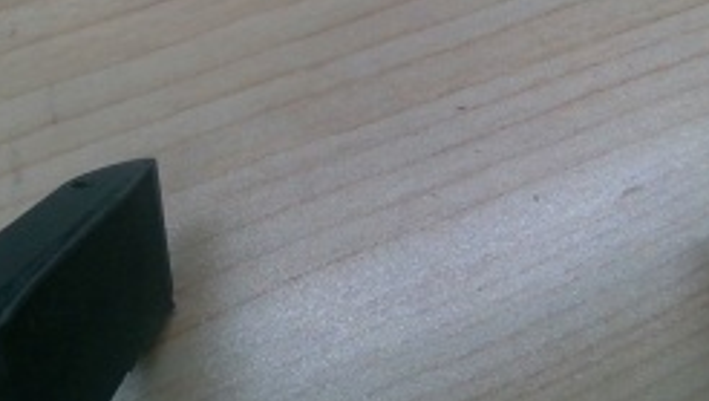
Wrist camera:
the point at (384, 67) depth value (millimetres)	118
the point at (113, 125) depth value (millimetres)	118
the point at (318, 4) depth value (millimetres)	124
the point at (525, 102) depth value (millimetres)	114
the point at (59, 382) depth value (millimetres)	69
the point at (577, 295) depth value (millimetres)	101
